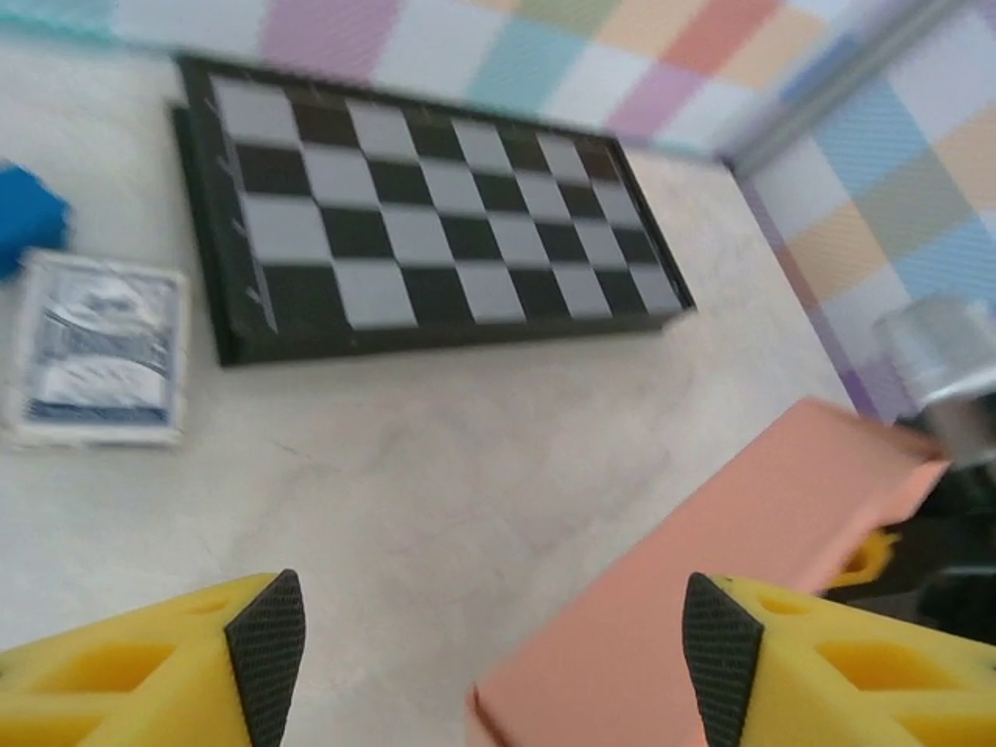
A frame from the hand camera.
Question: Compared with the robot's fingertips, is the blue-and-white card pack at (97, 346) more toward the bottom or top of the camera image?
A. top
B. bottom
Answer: A

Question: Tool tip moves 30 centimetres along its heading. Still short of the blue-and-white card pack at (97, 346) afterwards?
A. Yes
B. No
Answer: B

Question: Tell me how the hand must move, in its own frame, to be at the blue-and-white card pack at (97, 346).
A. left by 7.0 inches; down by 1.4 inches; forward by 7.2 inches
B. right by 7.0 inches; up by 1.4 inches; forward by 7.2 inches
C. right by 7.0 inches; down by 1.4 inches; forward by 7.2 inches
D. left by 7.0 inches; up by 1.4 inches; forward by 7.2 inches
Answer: A

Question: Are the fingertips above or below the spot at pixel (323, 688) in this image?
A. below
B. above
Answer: B

